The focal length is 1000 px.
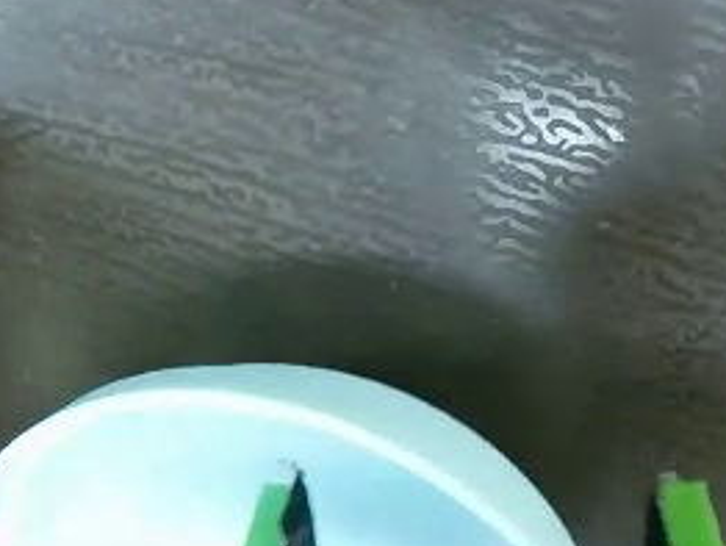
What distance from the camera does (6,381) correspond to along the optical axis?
0.205 meters

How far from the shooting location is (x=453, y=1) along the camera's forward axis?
0.517 ft

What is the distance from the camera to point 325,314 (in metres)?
0.179

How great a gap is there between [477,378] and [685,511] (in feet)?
0.180

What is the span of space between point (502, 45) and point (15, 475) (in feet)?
0.337

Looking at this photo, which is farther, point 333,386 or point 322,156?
point 322,156

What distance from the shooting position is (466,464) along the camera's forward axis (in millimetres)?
130

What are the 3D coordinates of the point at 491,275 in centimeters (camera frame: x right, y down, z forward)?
(2.2, 0.0, 16.9)

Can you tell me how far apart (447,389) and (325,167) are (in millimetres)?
45

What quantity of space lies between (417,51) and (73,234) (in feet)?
0.251

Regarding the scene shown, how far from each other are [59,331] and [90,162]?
0.036 metres

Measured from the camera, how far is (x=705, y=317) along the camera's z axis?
0.528 ft

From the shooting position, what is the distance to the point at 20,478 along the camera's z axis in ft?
0.490

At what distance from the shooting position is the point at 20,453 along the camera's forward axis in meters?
0.144

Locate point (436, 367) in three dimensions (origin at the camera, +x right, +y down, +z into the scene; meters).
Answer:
(0.013, 0.017, 0.176)

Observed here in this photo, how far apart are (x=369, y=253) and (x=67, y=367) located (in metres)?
0.070

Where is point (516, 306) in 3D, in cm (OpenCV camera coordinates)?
(2.6, 0.6, 16.9)

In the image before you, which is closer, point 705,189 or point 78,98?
point 705,189

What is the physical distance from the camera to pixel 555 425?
174 millimetres

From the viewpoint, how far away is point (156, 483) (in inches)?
6.00
